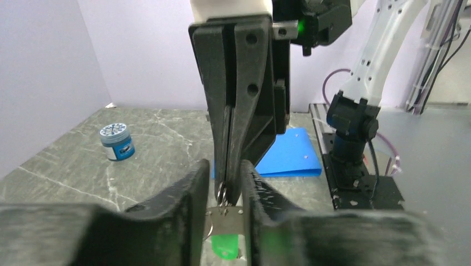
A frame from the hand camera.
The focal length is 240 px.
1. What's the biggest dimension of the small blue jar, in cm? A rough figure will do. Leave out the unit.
9
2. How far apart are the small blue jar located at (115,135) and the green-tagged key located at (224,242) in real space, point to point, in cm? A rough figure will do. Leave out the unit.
47
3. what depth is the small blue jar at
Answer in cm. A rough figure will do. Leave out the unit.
54
